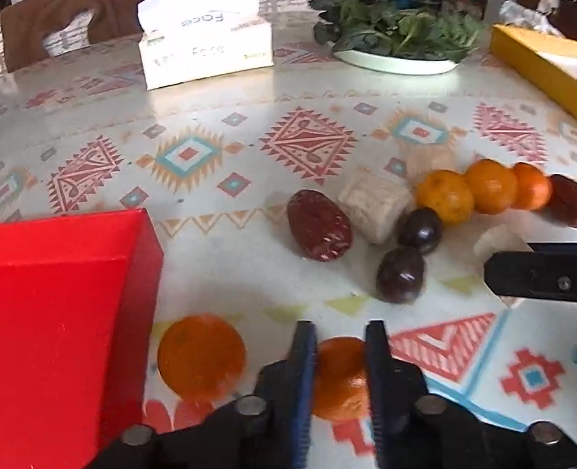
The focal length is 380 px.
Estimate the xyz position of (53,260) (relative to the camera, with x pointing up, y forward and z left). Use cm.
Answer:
(-1.6, 20.0, 14.7)

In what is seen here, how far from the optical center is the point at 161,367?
0.132 meters

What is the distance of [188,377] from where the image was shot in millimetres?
128

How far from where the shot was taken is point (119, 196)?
24.5 centimetres

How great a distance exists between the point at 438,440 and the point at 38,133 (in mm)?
431

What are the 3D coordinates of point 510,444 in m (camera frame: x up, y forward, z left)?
(-0.046, 0.061, -0.046)

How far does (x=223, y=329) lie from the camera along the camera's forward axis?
5.58 inches

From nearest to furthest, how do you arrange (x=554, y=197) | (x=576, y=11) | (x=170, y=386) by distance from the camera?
(x=170, y=386)
(x=554, y=197)
(x=576, y=11)

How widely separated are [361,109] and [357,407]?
0.259m

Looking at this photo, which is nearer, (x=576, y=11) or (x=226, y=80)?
(x=226, y=80)

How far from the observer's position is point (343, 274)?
191 mm

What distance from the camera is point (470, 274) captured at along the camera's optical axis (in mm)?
185

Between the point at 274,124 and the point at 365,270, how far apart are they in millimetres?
161

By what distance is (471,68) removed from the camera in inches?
15.61

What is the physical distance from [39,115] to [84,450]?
1.292 feet

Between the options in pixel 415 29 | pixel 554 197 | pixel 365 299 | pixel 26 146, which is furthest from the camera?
pixel 415 29

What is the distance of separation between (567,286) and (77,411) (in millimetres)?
209

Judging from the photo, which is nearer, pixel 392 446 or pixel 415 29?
pixel 392 446

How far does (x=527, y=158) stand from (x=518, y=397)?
0.209m

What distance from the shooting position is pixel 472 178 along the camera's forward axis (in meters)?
0.199

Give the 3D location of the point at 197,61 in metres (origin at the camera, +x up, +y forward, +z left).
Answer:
(0.177, 0.351, 0.099)

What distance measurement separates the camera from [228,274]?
19.5 centimetres
